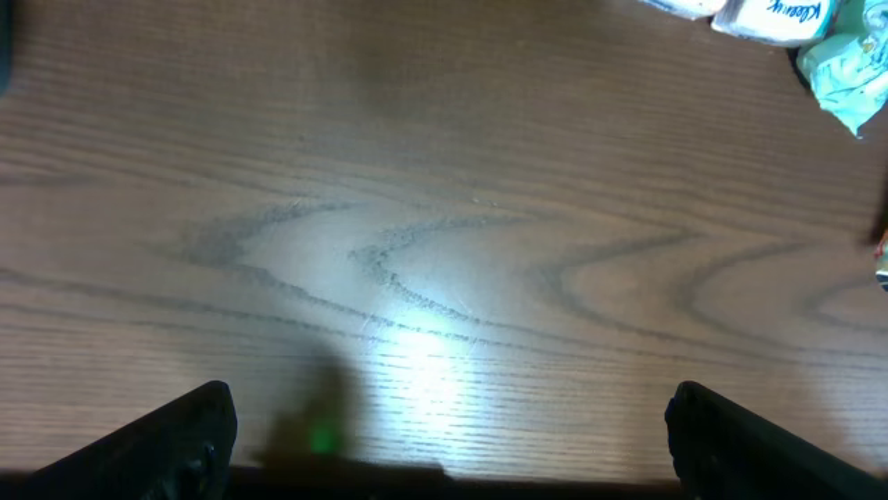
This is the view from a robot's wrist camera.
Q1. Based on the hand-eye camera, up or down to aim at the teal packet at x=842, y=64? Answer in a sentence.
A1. Camera frame says up.

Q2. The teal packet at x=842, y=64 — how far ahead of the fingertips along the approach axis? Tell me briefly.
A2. 0.196m.

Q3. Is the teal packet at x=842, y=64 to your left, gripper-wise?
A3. No.

